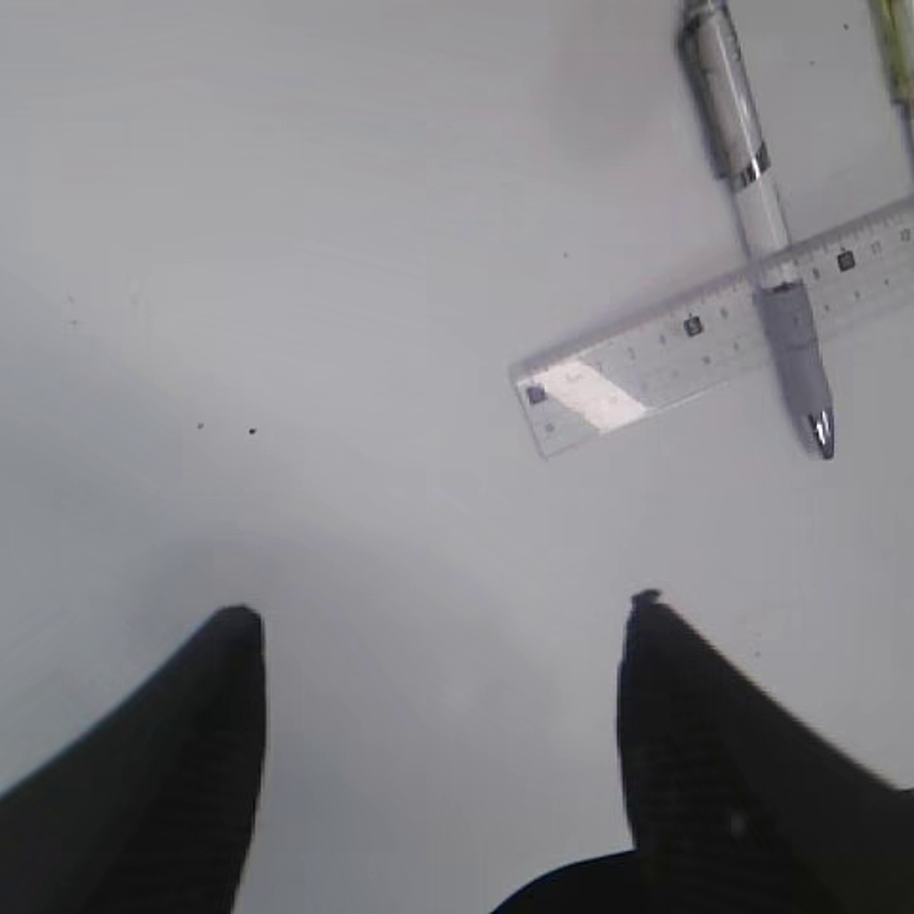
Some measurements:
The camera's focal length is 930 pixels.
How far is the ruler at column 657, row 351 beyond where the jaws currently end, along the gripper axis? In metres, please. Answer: 0.144 m
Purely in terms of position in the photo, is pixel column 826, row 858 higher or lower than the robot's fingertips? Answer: Lower
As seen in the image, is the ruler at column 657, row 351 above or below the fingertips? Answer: Above
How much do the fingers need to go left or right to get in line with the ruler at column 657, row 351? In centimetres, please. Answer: Right 6.0 cm
